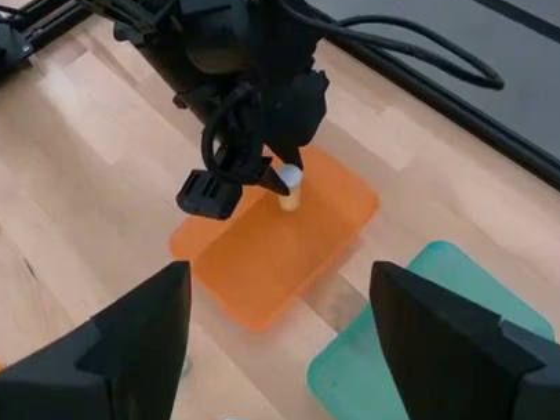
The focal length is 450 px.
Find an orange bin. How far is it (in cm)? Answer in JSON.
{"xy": [260, 254], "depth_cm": 49.4}
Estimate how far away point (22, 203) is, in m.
0.550
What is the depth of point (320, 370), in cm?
43.6
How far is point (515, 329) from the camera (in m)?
0.073
